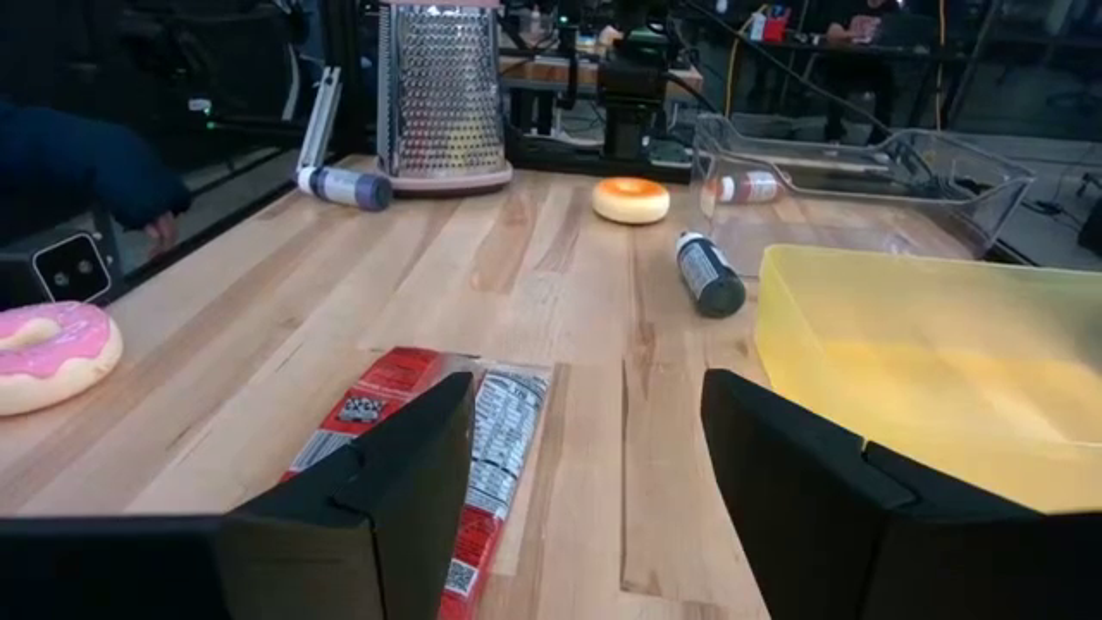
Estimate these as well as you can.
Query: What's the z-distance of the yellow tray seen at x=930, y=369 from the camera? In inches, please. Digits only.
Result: 14.9
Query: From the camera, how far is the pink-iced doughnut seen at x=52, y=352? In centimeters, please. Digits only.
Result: 29.7
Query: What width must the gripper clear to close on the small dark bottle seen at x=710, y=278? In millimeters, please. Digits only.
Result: 36
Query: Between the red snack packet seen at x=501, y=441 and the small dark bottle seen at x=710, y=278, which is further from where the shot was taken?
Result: small dark bottle
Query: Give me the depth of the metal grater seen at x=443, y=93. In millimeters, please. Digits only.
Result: 579
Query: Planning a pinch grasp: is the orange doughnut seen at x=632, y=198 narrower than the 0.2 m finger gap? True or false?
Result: True.
